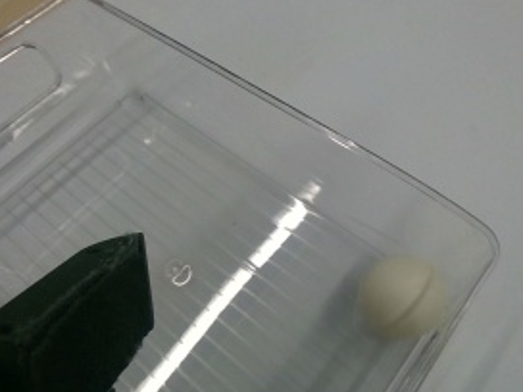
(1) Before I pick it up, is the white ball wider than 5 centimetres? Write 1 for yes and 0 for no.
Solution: 0
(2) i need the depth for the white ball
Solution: about 18.1 centimetres
